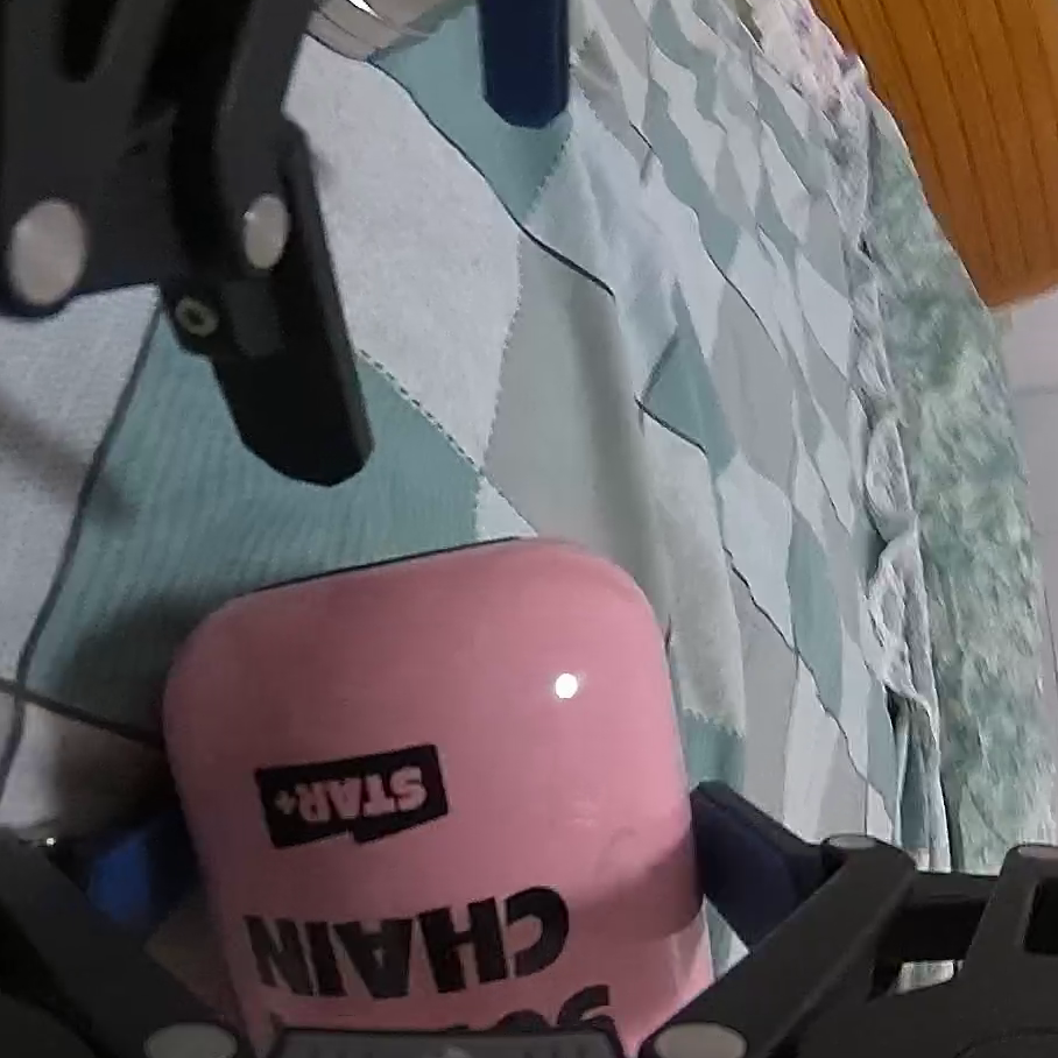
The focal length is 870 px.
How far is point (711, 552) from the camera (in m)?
0.324
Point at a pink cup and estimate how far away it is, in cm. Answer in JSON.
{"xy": [431, 775], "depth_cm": 9.5}
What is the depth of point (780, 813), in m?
0.405
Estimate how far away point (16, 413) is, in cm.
12.1
